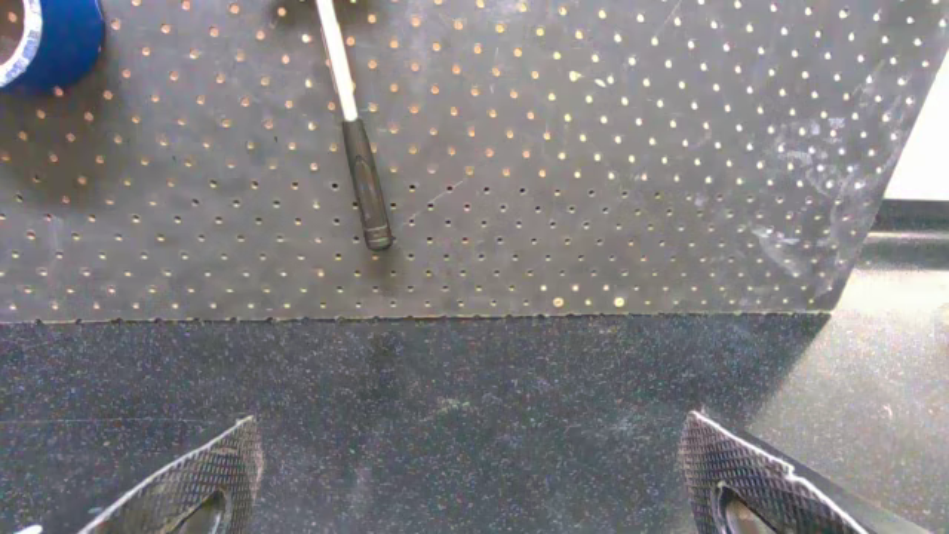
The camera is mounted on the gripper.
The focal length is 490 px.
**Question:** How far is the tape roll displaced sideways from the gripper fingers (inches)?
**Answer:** About 8.4 inches to the left, I think.

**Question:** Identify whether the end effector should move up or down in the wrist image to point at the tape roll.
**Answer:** Move the hand up.

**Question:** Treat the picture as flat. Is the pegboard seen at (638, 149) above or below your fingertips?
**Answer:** In the picture, the pegboard seen at (638, 149) is above the fingertips.

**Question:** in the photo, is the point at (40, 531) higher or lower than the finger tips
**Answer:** The point at (40, 531) is lower in the photo.

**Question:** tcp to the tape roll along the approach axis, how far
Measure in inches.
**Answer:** Close to 7.3 inches.

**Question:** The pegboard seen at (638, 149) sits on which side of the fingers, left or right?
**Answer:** Right for the pegboard.

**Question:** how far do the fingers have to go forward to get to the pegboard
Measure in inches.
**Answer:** 10.6 inches more.

